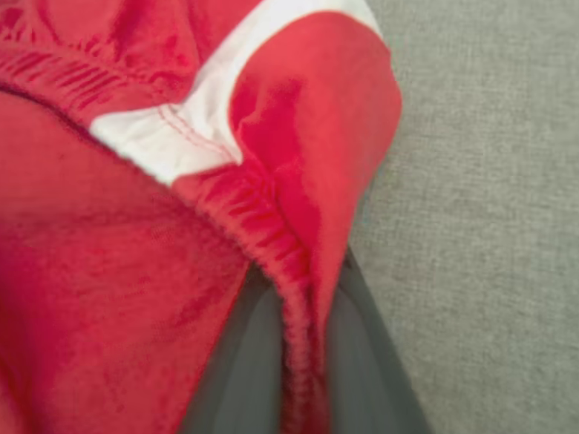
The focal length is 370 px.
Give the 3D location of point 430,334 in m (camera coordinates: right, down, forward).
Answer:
(0.038, 0.031, 0.098)

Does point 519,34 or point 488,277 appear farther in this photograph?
point 519,34

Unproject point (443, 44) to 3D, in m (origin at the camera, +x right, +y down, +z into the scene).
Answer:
(0.057, -0.064, 0.130)

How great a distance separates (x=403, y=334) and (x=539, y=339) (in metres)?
0.03

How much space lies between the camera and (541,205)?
103 millimetres

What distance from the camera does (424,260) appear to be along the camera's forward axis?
0.344ft

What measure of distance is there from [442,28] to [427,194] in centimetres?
7.1

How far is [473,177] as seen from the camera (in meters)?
0.11

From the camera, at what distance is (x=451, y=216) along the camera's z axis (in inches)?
4.22

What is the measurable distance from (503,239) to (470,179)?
0.79 inches

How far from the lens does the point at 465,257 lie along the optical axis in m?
0.10

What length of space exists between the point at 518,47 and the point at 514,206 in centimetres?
6.2

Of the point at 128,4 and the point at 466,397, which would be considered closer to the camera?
the point at 466,397

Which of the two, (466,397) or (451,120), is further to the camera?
(451,120)

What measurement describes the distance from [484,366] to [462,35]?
0.372ft

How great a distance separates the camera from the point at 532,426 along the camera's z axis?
0.09 meters

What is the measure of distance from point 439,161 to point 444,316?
0.155 ft

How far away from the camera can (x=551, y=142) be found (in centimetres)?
10.9

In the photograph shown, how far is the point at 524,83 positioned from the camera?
0.12 metres

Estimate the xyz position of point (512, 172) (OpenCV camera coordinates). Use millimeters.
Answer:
(67, -13, 108)

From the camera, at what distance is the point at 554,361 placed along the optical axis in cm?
9.0
